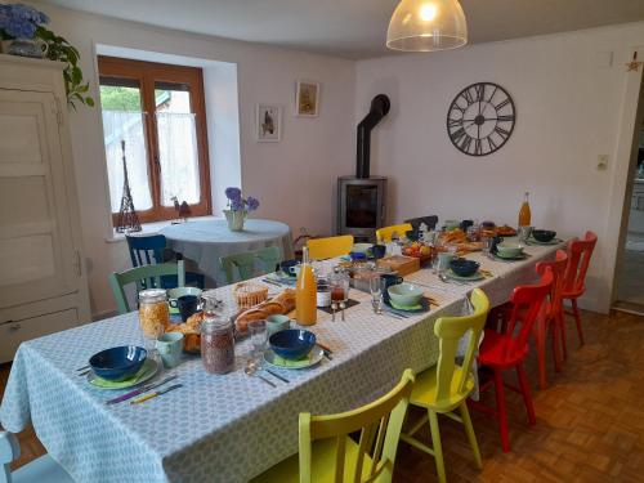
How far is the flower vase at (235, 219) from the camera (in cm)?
315.8
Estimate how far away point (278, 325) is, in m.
1.443
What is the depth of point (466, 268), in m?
2.090
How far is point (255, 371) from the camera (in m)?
1.242
